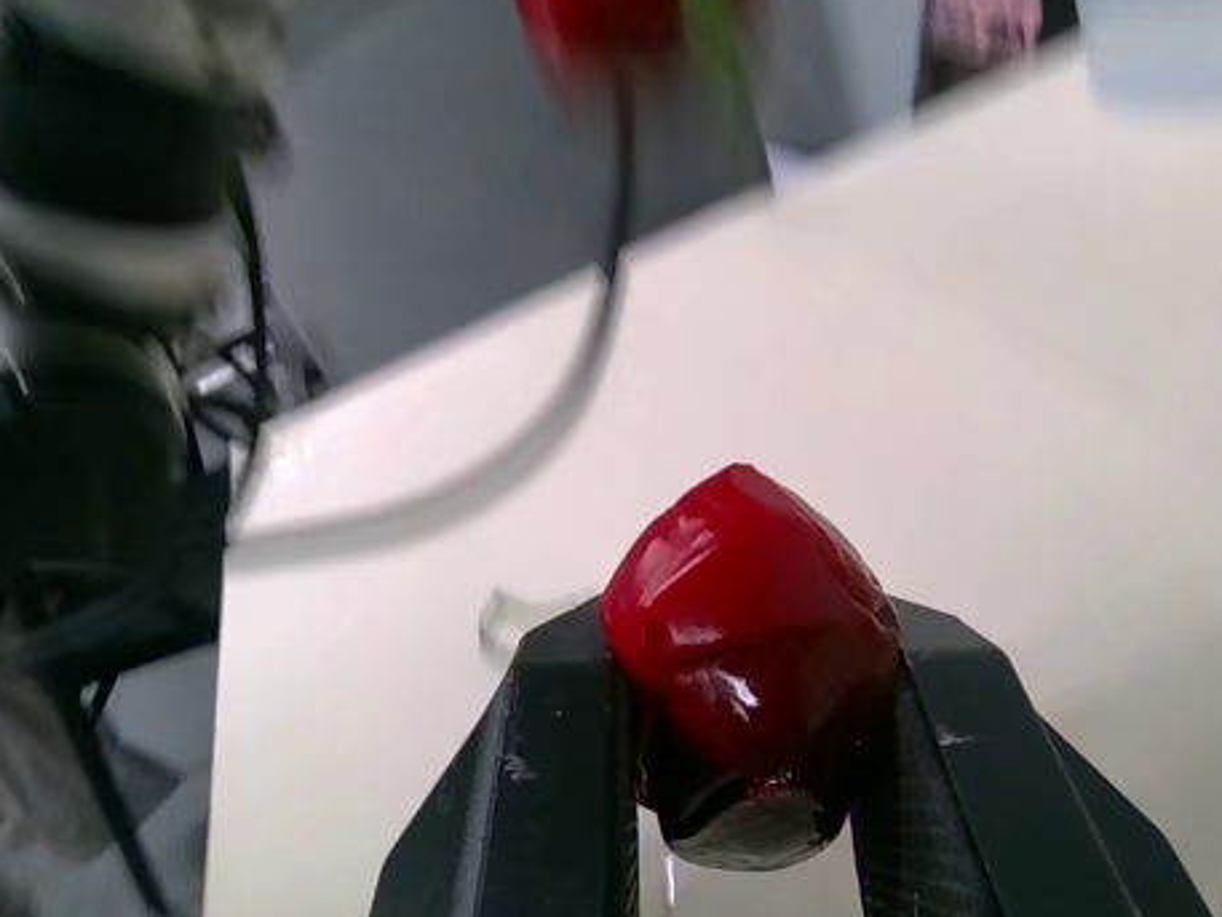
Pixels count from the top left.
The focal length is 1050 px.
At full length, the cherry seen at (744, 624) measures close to 3.1 centimeters.
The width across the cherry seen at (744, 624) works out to 2.0 centimeters.
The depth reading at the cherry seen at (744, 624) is 7.4 centimeters.
